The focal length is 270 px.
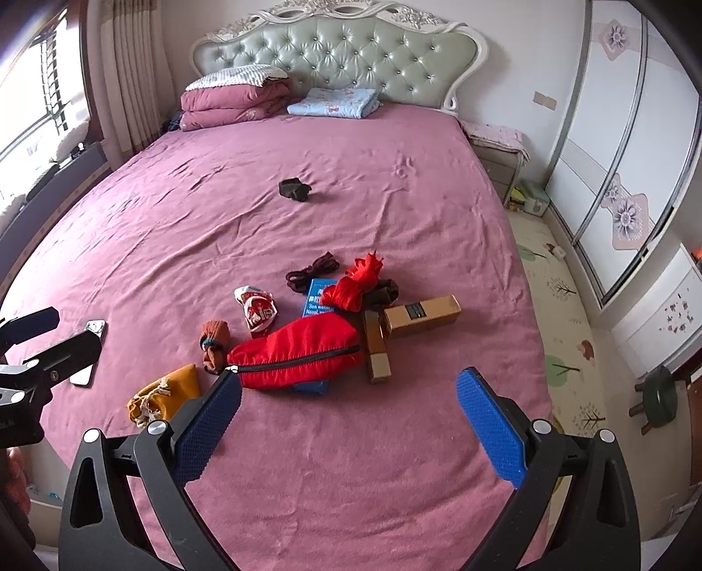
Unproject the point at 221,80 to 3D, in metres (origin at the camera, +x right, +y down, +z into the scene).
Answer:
(-0.738, -1.240, 1.051)

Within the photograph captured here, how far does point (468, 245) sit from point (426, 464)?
457 mm

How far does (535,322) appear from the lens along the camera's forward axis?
17.85 inches

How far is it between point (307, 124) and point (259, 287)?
103.6 cm

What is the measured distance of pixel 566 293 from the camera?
117.5 centimetres

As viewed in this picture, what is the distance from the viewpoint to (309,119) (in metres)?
1.188

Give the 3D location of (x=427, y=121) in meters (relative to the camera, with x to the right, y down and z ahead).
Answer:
(0.426, -0.941, 1.203)

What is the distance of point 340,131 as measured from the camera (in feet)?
3.408

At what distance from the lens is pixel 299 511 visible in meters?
0.247

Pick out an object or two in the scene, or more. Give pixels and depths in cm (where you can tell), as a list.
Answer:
- stool (657, 398)
- red tassel (357, 283): 39.3 cm

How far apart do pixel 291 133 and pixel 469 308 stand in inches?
41.39

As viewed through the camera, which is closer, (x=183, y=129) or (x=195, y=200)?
(x=195, y=200)

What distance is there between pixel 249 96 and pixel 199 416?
1587 millimetres

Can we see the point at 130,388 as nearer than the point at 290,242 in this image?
Yes

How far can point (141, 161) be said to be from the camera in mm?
1021

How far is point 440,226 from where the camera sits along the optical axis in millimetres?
595

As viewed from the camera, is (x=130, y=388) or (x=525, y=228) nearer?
(x=130, y=388)

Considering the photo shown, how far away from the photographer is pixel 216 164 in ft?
2.739
